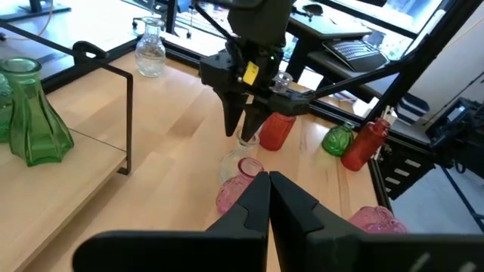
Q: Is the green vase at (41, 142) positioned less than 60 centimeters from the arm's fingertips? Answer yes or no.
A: Yes.
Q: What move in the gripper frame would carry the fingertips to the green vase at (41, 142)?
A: 26.5 centimeters left; 5.3 centimeters down; 18.6 centimeters forward.
